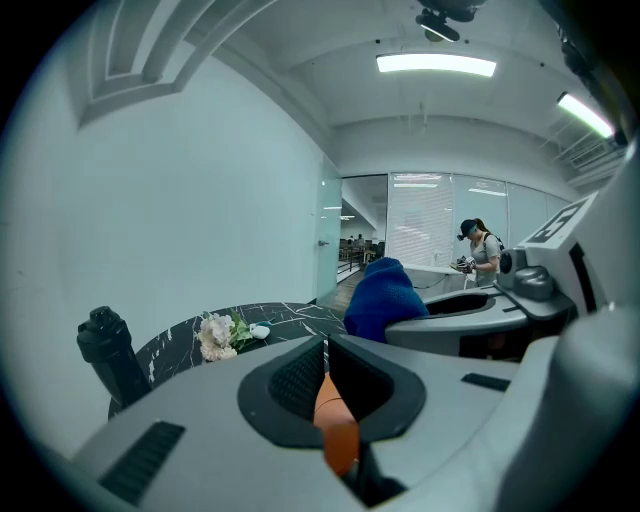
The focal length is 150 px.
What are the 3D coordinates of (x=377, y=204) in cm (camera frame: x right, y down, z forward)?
(110.1, -110.7, 281.0)

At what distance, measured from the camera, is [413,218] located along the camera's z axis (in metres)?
2.160

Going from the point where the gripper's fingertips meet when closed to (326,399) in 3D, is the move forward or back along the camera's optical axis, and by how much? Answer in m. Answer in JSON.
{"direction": "forward", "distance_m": 0.083}

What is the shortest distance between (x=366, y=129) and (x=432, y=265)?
264.2cm

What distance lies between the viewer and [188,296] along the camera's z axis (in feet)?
2.600

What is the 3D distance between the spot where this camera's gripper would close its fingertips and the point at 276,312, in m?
0.580

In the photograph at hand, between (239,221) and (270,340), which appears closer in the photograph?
(270,340)

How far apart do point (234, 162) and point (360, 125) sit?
2.579 meters

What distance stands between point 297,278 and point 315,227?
2.558ft

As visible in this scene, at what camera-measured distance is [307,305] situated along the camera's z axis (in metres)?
0.716

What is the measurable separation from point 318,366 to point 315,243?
2095 millimetres

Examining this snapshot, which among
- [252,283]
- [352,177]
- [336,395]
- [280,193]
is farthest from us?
[352,177]

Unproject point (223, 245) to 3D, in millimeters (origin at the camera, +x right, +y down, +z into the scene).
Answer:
(-738, -108, 1009)

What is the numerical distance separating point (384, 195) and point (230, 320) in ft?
9.879

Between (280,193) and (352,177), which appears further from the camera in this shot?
(352,177)

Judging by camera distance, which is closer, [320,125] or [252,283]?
[252,283]

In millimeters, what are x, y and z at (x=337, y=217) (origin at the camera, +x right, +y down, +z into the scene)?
(281, -782, 2711)

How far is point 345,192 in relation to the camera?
293.1cm

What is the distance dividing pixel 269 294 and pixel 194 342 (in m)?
1.135

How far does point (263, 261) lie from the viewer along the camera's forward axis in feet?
4.482

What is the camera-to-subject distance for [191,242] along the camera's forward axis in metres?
0.798

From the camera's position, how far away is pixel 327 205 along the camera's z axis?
2373 millimetres

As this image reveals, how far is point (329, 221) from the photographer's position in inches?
97.10

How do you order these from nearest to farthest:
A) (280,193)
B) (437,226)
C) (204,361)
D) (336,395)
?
(336,395) < (204,361) < (280,193) < (437,226)

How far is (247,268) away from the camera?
121.8 centimetres

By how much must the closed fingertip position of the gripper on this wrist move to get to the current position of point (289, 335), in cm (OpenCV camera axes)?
(-11.6, 19.8, 35.4)

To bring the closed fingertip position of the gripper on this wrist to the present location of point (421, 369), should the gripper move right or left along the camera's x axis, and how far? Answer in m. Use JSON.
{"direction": "right", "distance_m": 0.036}
